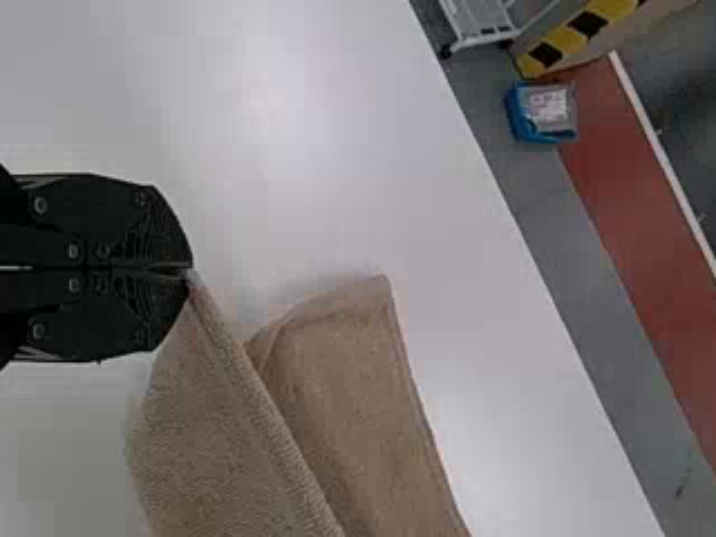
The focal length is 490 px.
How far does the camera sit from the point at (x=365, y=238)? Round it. about 0.37 m
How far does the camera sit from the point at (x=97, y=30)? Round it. about 0.30 m
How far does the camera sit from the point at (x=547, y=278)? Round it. about 1.81 m
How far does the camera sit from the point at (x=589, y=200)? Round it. about 2.11 m
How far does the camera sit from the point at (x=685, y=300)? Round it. about 2.35 m
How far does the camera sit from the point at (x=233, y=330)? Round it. about 0.30 m
